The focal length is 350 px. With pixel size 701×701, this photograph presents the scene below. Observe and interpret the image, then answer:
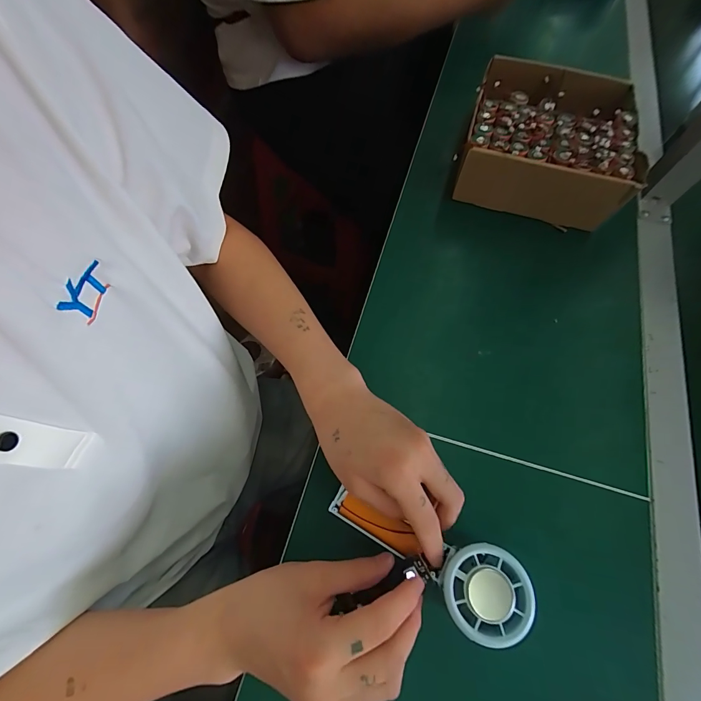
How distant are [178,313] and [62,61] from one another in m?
0.15

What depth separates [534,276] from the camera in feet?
1.32

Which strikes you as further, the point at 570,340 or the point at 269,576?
the point at 570,340

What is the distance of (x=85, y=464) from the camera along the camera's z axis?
0.24m

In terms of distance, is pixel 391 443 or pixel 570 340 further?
pixel 570 340

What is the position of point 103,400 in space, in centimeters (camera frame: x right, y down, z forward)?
(-16.4, 3.3, 23.5)

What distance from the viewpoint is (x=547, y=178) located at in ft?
1.26

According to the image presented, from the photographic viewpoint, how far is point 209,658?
0.24 metres

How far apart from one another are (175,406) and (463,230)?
0.39 m

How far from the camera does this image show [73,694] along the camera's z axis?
241mm

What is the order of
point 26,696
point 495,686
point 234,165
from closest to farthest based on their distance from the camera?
point 26,696 < point 495,686 < point 234,165

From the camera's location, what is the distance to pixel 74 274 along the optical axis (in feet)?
0.63

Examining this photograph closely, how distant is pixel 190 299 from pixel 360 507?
0.22m

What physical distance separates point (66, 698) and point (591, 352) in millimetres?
516

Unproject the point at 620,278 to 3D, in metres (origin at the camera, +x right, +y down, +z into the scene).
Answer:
(0.311, -0.083, 0.406)

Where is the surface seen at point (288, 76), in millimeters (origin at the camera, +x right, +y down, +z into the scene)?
(-102, -452, 581)

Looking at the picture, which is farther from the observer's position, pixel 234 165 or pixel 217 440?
pixel 234 165

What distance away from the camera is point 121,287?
8.61 inches

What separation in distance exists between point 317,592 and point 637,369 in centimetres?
35.9

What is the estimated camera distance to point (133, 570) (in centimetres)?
34.3

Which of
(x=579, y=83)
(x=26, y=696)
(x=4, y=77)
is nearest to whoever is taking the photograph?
(x=4, y=77)

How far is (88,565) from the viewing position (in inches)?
11.35

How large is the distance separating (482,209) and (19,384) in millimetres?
470
